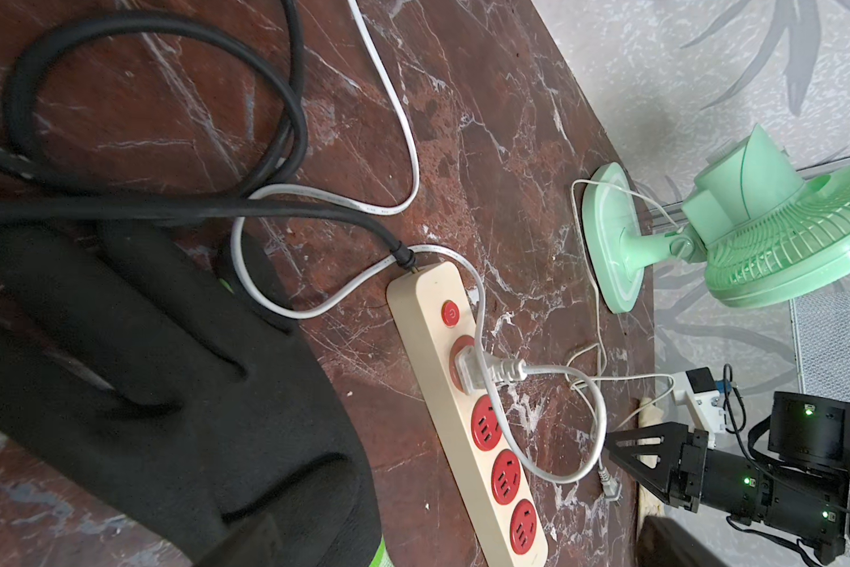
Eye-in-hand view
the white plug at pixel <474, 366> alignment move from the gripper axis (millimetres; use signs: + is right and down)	(12, 44)
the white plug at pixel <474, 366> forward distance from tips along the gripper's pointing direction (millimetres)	141
